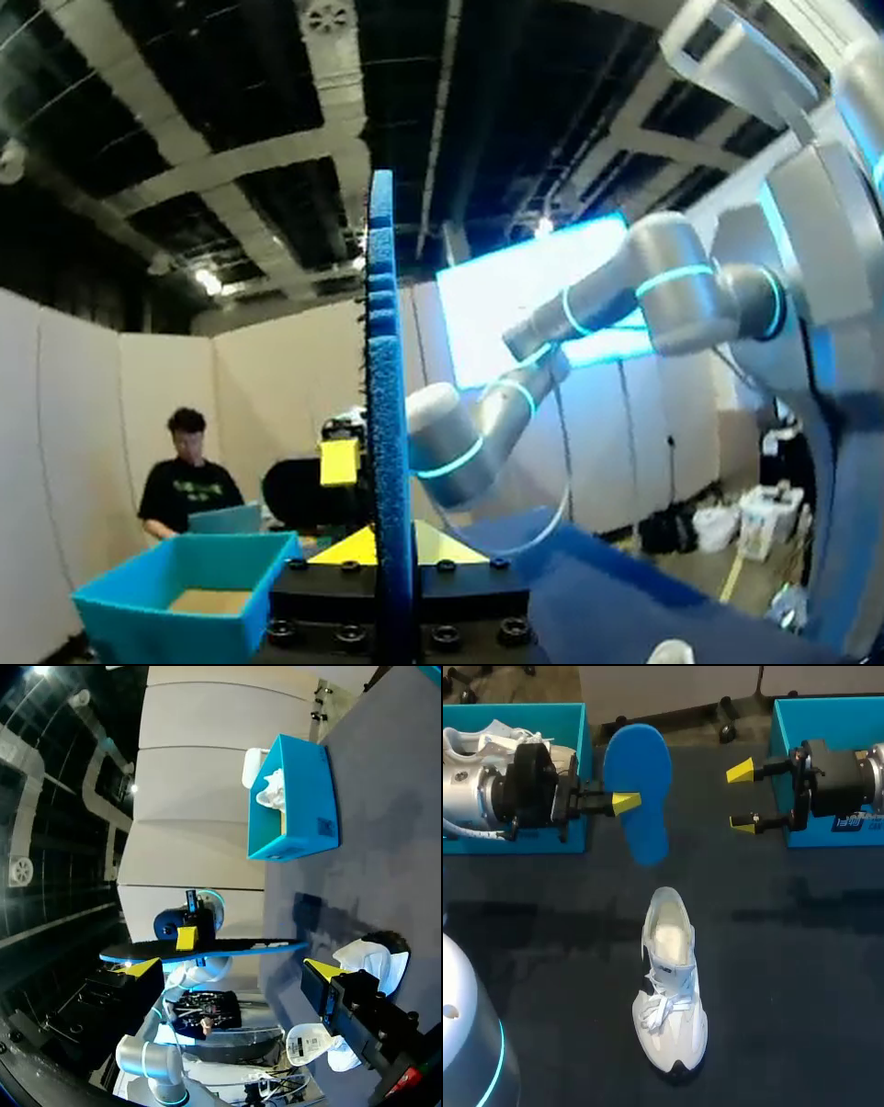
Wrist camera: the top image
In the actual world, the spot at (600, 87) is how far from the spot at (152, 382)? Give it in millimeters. distance from the spot at (600, 87) to the spot at (152, 382) is roughly 5209 millimeters
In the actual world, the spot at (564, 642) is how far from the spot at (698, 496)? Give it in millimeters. distance from the spot at (564, 642) to the spot at (698, 496) is roughly 2750 millimeters
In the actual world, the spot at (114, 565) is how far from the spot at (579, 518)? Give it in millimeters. distance from the spot at (114, 565) to the spot at (579, 518) is roughly 2920 millimeters
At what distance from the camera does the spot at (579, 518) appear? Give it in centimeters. The range from the camera to the spot at (579, 518) is 214.9 centimeters.
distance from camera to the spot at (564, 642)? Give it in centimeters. Measured from the camera, the spot at (564, 642) is 37.8 centimeters away.
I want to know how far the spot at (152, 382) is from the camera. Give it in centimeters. Relative to the camera, the spot at (152, 382) sits at a depth of 206.9 centimeters.
